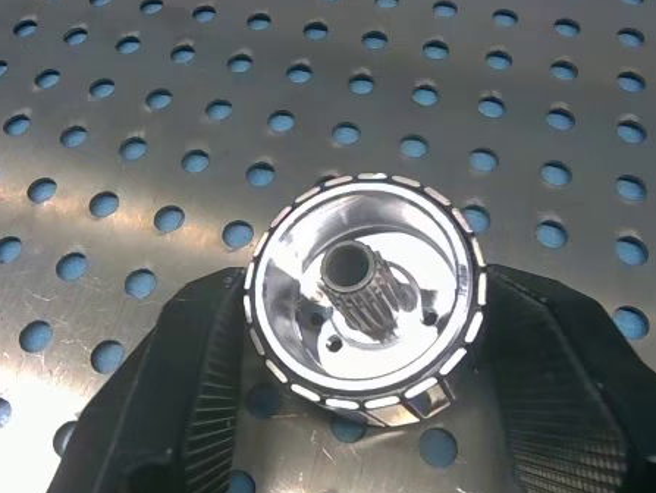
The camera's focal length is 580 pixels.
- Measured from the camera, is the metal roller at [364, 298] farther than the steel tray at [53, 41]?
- no
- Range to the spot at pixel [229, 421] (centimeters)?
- 8.8 cm
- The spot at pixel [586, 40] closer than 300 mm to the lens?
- yes
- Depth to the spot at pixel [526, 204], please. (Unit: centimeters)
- 12.3 cm
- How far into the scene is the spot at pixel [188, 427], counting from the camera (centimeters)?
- 6.4 cm
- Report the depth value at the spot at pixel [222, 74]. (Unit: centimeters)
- 14.1 cm
